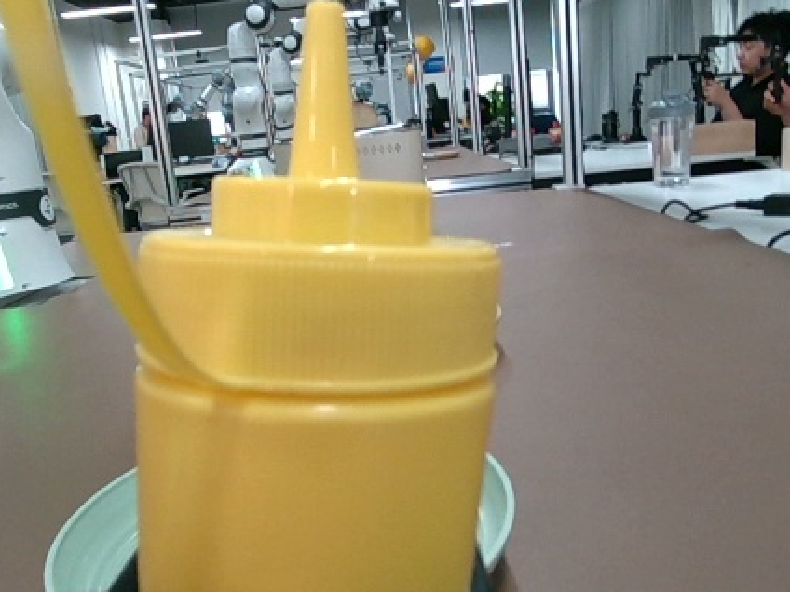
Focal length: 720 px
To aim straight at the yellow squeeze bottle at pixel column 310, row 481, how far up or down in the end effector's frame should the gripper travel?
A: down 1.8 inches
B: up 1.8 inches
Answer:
B
